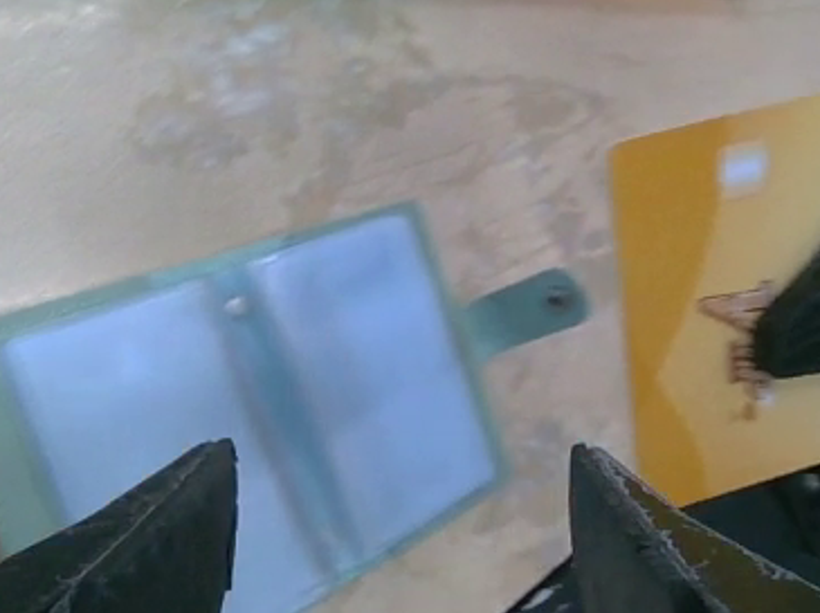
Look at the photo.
### Is the tan-orange credit card less than 4 inches from the gripper's fingertips?
Yes.

